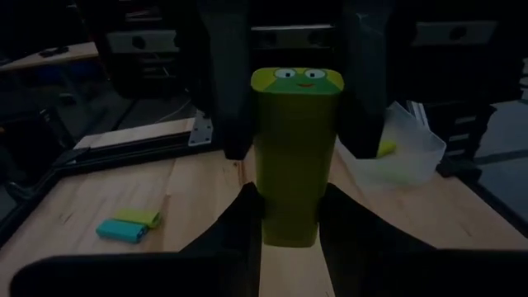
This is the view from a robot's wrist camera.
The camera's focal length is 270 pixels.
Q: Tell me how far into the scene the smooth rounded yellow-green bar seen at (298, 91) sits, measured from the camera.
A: 0.069 meters.
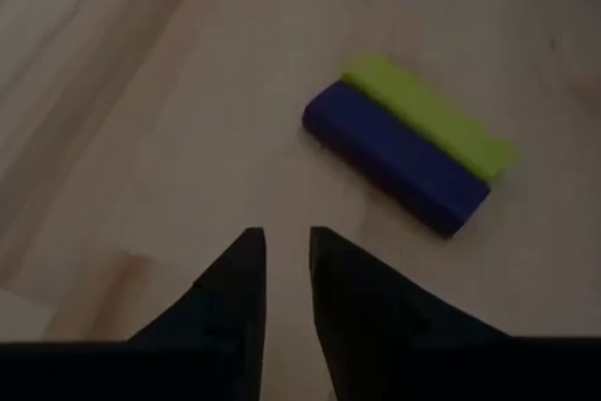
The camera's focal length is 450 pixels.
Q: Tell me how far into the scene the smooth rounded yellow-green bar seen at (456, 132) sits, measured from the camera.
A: 0.182 meters.
